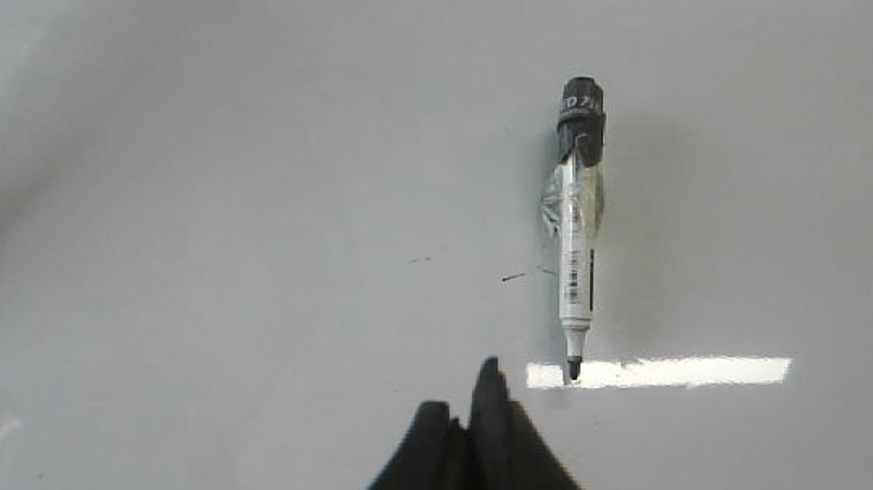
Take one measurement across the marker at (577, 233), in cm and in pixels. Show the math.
Physical span ≈ 13.7 cm
Edge pixels: (575, 379), (581, 78)
Span in the image = √((581 − 575)² + (379 − 78)²) = 301 px
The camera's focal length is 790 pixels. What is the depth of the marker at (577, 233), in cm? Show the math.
Depth = focal length × physical span / span in the image = 790 × 13.7 / 301 = 36.0 cm
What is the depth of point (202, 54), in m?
0.401
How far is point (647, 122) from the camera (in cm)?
39.3
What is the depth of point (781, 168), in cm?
38.8
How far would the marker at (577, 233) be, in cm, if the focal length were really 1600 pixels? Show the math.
Depth = focal length × physical span / span in the image = 1600 × 13.7 / 301 = 72.8 cm
